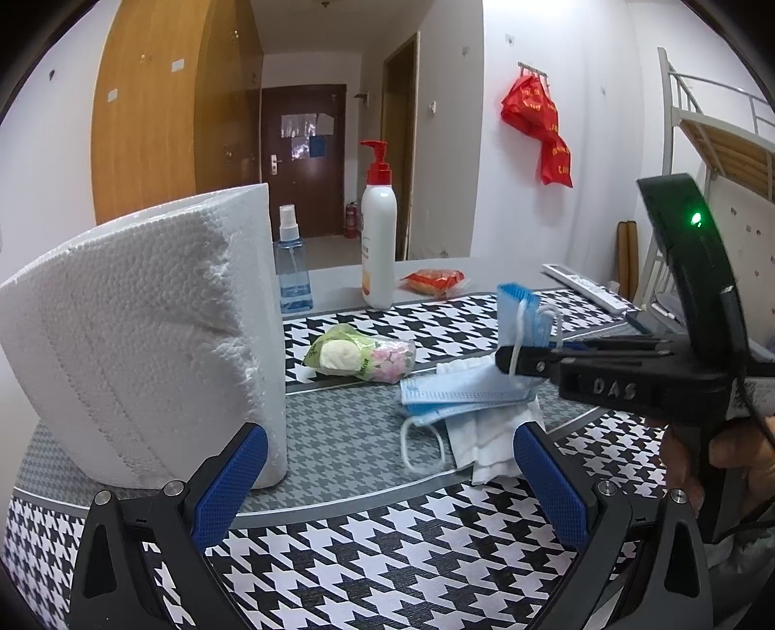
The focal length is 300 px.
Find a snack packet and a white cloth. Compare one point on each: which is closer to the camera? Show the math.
Snack packet: at (364, 354), depth ≈ 24.1 cm
White cloth: at (488, 446), depth ≈ 17.7 cm
Depths: 17.7 < 24.1
Answer: white cloth
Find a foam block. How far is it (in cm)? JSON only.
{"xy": [146, 339], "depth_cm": 9.0}
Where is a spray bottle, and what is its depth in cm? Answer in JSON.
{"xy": [293, 272], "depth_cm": 33.6}
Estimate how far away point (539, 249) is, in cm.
152.4
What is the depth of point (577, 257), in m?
1.653
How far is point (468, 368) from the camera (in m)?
0.227
